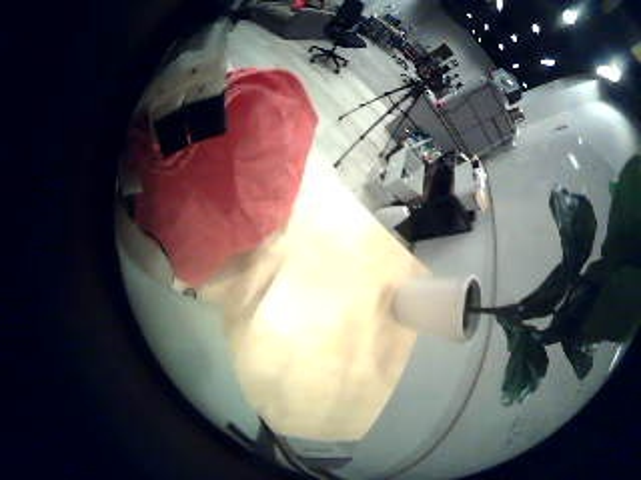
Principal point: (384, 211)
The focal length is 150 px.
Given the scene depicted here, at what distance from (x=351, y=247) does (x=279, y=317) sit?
231 millimetres

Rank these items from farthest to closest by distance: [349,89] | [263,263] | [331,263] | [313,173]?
[349,89] → [313,173] → [331,263] → [263,263]

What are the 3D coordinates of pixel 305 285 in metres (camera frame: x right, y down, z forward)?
(-0.166, 0.155, 0.274)

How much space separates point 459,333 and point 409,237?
4.266ft

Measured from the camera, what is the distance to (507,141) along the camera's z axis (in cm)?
132.4

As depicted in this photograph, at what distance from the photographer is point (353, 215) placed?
1.317ft

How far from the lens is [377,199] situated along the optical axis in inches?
57.62

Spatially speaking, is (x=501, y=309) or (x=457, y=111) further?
(x=457, y=111)

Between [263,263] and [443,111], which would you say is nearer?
[263,263]

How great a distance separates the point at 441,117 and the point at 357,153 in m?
1.08

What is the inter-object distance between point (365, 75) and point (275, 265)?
3.20 metres

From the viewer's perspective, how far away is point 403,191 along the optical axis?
4.152ft

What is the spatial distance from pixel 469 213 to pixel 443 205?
0.24 m

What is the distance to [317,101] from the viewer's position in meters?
1.32

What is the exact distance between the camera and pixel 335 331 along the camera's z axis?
278mm

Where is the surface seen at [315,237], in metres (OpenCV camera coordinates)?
(-0.156, 0.058, 0.318)

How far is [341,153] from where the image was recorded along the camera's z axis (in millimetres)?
1381

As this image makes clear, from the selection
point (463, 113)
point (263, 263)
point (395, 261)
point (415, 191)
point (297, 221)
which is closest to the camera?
point (263, 263)

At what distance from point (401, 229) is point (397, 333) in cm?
111.5

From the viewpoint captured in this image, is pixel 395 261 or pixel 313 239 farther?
pixel 395 261

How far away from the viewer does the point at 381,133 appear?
188.9 cm

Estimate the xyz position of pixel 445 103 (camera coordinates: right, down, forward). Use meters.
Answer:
(0.687, -1.220, 1.382)

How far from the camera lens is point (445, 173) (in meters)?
1.32
